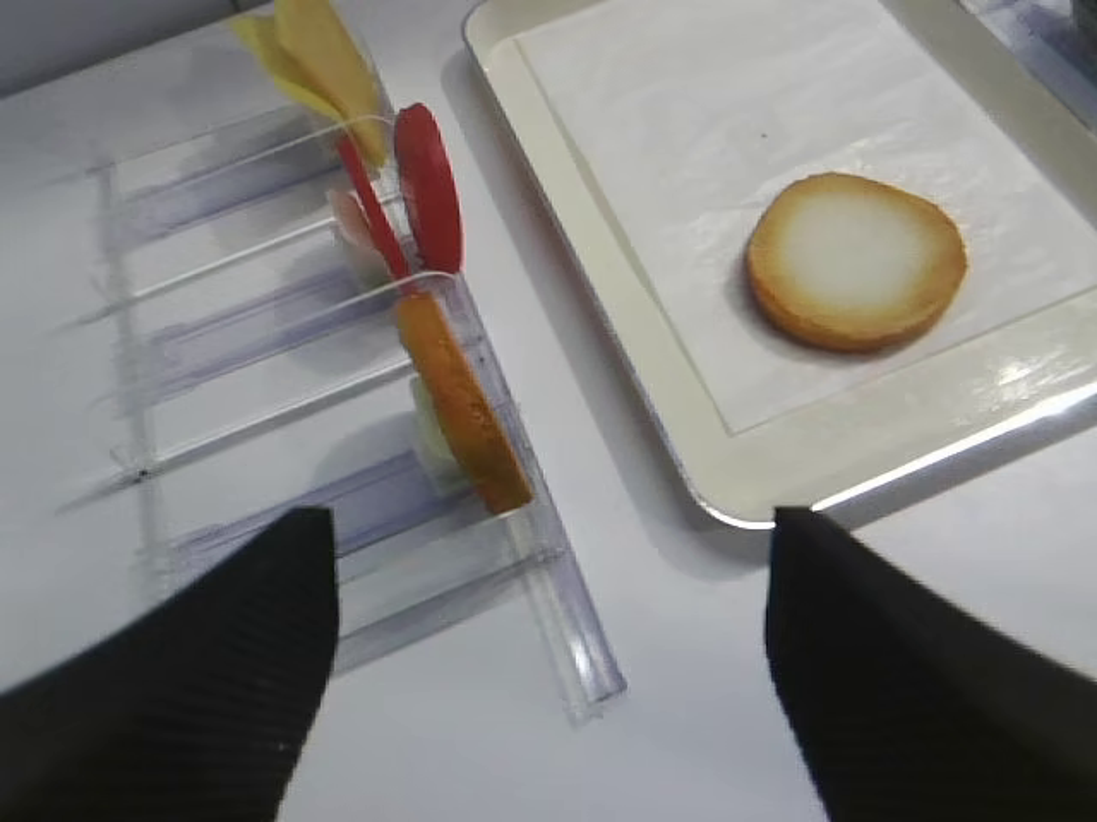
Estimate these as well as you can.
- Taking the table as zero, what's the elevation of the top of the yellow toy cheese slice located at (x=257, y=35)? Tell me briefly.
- It reaches 85 mm.
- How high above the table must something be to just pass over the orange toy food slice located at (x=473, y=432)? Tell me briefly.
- Its top is 101 mm up.
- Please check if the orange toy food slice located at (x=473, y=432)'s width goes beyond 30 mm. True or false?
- False
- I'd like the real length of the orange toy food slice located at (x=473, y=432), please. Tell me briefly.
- I'd say 93 mm.
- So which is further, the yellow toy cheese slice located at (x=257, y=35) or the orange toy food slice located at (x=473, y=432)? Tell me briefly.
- The yellow toy cheese slice sits farther back.
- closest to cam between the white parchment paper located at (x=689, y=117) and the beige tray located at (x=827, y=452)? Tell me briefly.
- The beige tray is closer to the camera.
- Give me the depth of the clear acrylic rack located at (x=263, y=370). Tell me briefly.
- Depth: 434 mm.
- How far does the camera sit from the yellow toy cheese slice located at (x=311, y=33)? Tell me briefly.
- 447 mm.
